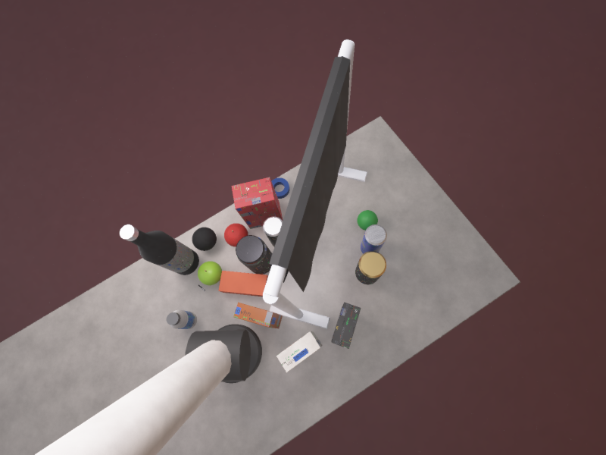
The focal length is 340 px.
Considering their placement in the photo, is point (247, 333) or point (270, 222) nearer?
point (247, 333)

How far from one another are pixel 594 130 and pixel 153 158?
2.51 metres

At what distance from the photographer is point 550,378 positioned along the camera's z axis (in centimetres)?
154.1

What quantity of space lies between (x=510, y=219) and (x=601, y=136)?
72.6cm

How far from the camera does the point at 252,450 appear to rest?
824 mm

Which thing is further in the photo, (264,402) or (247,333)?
(264,402)

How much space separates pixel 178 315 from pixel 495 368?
1.46 m

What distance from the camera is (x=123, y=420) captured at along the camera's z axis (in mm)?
368

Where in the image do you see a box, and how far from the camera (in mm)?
(345, 325), 732 mm

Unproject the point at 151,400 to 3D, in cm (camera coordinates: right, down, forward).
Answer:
(-18.8, 21.5, 42.2)

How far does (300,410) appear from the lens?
84.2 centimetres

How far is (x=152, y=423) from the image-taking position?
0.40 meters

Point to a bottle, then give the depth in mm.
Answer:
[182,319], 847 mm

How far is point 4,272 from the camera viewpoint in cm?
188.7

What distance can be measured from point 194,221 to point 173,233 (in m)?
0.13

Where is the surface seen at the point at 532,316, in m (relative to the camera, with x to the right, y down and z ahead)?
(1.091, 0.424, 1.623)

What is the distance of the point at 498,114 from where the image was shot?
1.96 metres

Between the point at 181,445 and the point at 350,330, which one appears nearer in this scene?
the point at 350,330

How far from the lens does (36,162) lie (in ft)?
6.85

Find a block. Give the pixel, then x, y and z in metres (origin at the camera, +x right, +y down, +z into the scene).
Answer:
(242, 283), at (-0.160, 0.148, 0.907)
